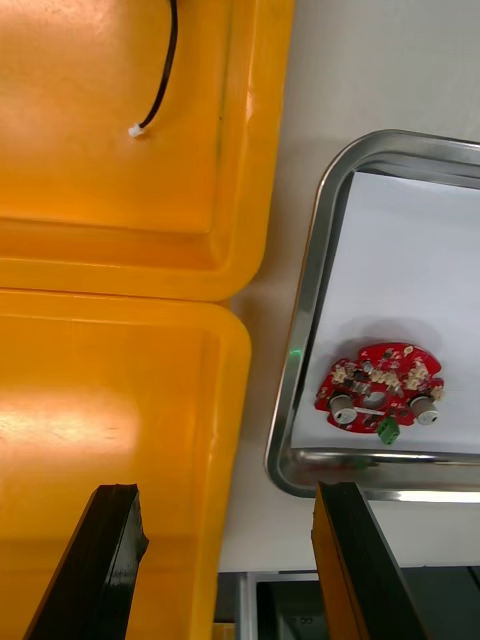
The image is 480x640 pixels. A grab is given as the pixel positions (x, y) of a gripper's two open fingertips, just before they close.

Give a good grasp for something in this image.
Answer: [[126, 106], [162, 134]]

